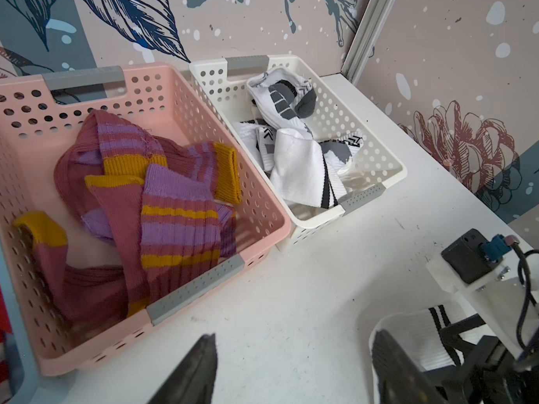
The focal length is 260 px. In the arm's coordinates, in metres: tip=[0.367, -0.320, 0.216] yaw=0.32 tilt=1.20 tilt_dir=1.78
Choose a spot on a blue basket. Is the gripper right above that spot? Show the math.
Blue basket: pixel (31, 395)
Where the gripper would land: (232, 400)
Offset right in the image ~ -0.120 m
Offset up in the image ~ -0.007 m
Image right, in the arm's axes = (cos(yaw), sin(yaw)) = (cos(0.32), sin(0.32)) = (0.949, 0.315)
Image up, in the arm's axes = (-sin(yaw), cos(yaw)) = (-0.315, 0.949)
Move = offset right * image right + offset up * image up = -0.120 * (0.949, 0.315) + (-0.007) * (-0.315, 0.949) = (-0.112, -0.044) m
Goal = tip + move = (0.367, -0.320) + (-0.112, -0.044) = (0.255, -0.364) m
Length of the move = sqrt((-0.112)**2 + (-0.044)**2) = 0.120 m
Lined up (within 0.02 m)? 0.120 >= 0.02, so no
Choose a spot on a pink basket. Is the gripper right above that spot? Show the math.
Pink basket: pixel (23, 129)
Where the gripper would land: (232, 400)
Offset right in the image ~ -0.281 m
Offset up in the image ~ 0.231 m
Image right, in the arm's axes = (cos(yaw), sin(yaw)) = (cos(0.32), sin(0.32)) = (0.949, 0.315)
Image up, in the arm's axes = (-sin(yaw), cos(yaw)) = (-0.315, 0.949)
Move = offset right * image right + offset up * image up = -0.281 * (0.949, 0.315) + 0.231 * (-0.315, 0.949) = (-0.339, 0.131) m
Goal = tip + move = (0.367, -0.320) + (-0.339, 0.131) = (0.028, -0.189) m
Length of the move = sqrt((-0.339)**2 + 0.131**2) = 0.363 m
Lined up (within 0.02 m)? 0.363 >= 0.02, so no
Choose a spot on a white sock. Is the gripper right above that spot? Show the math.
White sock: pixel (305, 180)
Where the gripper would land: (232, 400)
Offset right in the image ~ 0.046 m
Offset up in the image ~ 0.188 m
Image right, in the arm's axes = (cos(yaw), sin(yaw)) = (cos(0.32), sin(0.32)) = (0.949, 0.315)
Image up, in the arm's axes = (-sin(yaw), cos(yaw)) = (-0.315, 0.949)
Move = offset right * image right + offset up * image up = 0.046 * (0.949, 0.315) + 0.188 * (-0.315, 0.949) = (-0.016, 0.193) m
Goal = tip + move = (0.367, -0.320) + (-0.016, 0.193) = (0.351, -0.127) m
Length of the move = sqrt((-0.016)**2 + 0.193**2) = 0.194 m
Lined up (within 0.02 m)? 0.194 >= 0.02, so no
